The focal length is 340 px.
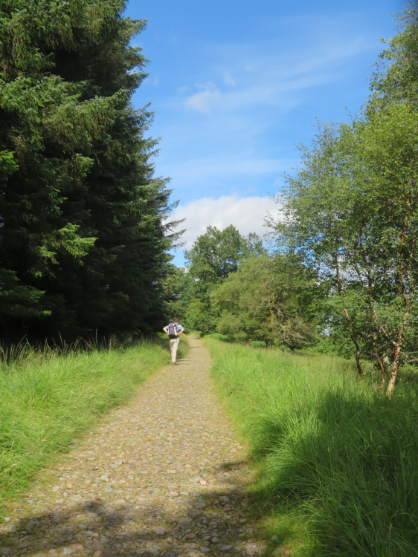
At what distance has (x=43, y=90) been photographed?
5.93 m

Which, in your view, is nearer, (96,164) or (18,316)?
(18,316)

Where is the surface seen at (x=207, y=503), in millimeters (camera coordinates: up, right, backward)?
(-2337, -19, -3587)

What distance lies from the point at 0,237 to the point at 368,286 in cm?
1035

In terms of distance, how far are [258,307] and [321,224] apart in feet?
50.2

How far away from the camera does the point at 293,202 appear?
1289 cm

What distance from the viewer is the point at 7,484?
11.4 feet

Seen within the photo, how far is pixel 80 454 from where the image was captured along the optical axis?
180 inches

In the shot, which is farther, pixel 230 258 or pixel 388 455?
pixel 230 258

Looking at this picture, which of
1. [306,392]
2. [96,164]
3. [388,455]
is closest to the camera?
[388,455]

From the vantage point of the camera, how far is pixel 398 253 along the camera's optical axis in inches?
371

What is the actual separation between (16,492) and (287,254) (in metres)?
11.8

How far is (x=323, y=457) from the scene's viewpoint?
10.6ft

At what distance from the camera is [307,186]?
12.5m

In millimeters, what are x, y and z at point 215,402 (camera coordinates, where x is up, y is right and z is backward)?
(-2892, 148, -8061)

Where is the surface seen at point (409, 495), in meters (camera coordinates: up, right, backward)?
(-1.55, 1.43, -2.45)

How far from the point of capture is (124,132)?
11.1m

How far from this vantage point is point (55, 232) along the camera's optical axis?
283 inches

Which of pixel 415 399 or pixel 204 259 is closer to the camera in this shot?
pixel 415 399

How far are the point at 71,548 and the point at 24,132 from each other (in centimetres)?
632

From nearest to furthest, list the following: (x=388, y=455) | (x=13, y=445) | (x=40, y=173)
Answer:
1. (x=388, y=455)
2. (x=13, y=445)
3. (x=40, y=173)

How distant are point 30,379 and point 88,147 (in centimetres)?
558

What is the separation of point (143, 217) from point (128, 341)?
5508mm
